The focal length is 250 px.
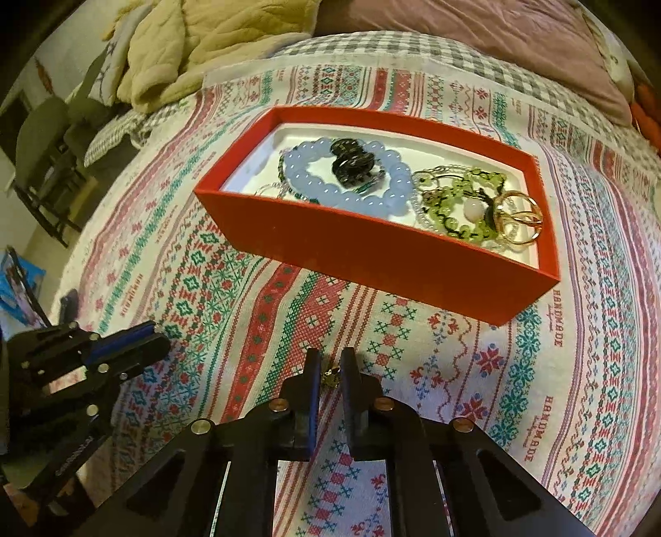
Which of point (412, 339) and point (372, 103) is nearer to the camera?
point (412, 339)

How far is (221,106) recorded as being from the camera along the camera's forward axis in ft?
0.969

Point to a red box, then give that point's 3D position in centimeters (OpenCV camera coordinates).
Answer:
(372,256), at (1.8, -1.5, 11.1)

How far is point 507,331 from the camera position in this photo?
0.117 metres

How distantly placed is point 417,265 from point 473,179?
0.068 m

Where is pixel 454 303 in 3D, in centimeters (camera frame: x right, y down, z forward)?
(6.2, 0.6, 11.8)

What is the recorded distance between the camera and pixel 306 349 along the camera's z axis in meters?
0.130

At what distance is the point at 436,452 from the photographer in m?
0.064

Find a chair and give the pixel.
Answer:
[45,165]

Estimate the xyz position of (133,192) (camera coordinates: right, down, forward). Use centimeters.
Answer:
(-27.1, -13.4, 25.0)

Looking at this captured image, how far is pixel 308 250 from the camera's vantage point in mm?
127

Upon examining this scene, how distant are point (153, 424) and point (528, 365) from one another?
9.00 inches

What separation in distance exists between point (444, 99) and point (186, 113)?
1.349ft

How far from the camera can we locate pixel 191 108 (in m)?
0.313

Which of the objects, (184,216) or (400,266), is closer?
(400,266)

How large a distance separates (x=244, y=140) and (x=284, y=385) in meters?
0.143

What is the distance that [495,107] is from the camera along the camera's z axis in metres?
0.193

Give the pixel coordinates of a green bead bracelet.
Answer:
(459,206)

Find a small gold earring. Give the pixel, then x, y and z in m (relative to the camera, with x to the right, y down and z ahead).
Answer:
(330, 376), at (0.000, 0.043, 0.122)

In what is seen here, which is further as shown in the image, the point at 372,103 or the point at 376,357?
the point at 372,103

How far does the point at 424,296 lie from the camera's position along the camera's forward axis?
124 millimetres

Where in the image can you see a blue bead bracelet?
(330,190)
